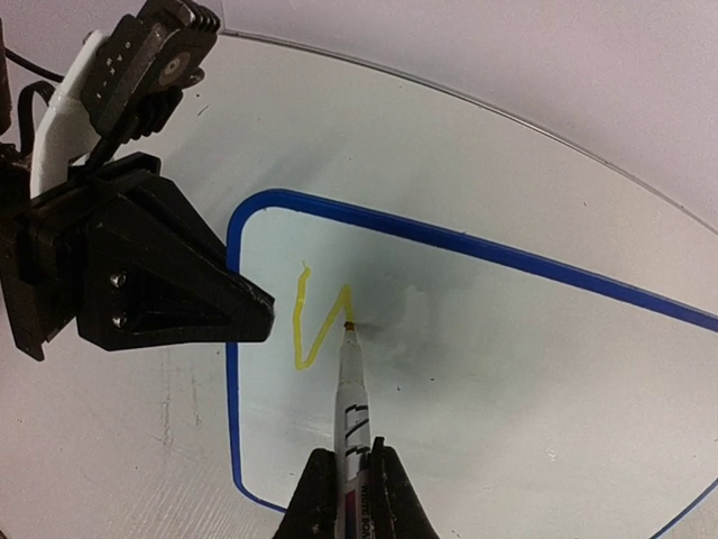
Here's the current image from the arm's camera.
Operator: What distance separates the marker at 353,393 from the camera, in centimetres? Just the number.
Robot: 11.3
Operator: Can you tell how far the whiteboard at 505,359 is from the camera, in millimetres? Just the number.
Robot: 139
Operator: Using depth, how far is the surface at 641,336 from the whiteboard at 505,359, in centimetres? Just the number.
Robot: 5.8
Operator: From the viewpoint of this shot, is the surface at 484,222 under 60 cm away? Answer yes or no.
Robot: yes
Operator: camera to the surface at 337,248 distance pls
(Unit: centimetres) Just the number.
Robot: 13.4
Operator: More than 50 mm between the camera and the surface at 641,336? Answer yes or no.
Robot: yes
